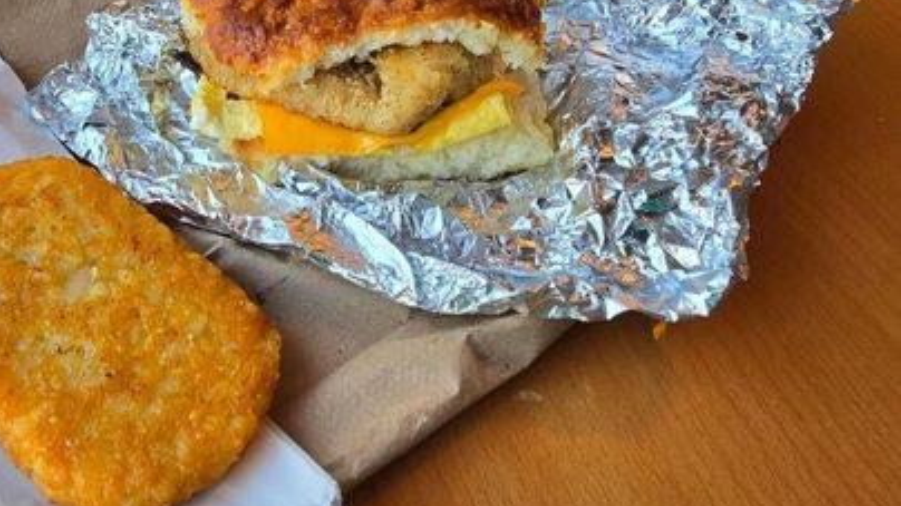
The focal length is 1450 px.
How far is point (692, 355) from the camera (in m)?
0.36
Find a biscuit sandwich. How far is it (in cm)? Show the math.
Pixel: (375, 52)
Endpoints: (188, 43), (540, 61)
Size in the image = √((540 − 188)² + (61 − 43)²) = 352 px
True size ≈ 9.8 cm
Depth = focal length × true size ÷ size in the image = 1450 × 9.8 ÷ 352 = 40.4 cm
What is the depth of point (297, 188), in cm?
39.9
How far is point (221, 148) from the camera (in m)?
0.41
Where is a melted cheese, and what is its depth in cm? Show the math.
Pixel: (337, 139)
Endpoints: (197, 128), (514, 117)
Size in the image = √((514 − 197)² + (128 − 117)²) = 317 px
True size ≈ 8.8 cm
Depth = focal length × true size ÷ size in the image = 1450 × 8.8 ÷ 317 = 40.3 cm
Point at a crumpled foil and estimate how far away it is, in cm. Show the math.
Pixel: (614, 70)
Endpoints: (92, 16), (795, 103)
Size in the image = √((795 − 92)² + (103 − 16)²) = 708 px
True size ≈ 20.9 cm
Depth = focal length × true size ÷ size in the image = 1450 × 20.9 ÷ 708 = 42.8 cm
